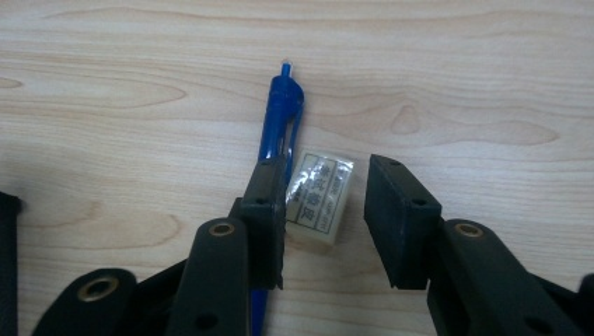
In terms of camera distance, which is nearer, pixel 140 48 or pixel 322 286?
pixel 322 286

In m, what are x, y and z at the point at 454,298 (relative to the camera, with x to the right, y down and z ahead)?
(0.033, 0.027, 0.063)

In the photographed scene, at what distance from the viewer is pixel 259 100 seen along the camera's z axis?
5.61 inches

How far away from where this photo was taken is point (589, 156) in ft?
0.378

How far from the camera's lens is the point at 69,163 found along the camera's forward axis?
0.145 m

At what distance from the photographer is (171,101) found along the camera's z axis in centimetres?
14.9

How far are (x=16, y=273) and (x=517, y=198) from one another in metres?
0.206

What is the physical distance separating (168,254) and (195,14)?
0.415 ft

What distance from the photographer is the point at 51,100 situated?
0.523 ft

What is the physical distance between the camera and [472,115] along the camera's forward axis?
0.127 meters

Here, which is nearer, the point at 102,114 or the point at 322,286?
the point at 322,286

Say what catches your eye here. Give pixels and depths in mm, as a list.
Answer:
- eraser [318,200]: 110 mm

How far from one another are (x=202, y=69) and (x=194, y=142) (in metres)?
0.040

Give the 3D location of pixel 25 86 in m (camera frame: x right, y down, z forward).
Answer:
(-0.148, -0.045, 0.165)

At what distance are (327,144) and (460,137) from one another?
5.4cm

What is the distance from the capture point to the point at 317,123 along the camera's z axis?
5.28 inches

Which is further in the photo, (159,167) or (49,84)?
(49,84)

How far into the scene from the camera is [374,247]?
0.115 meters
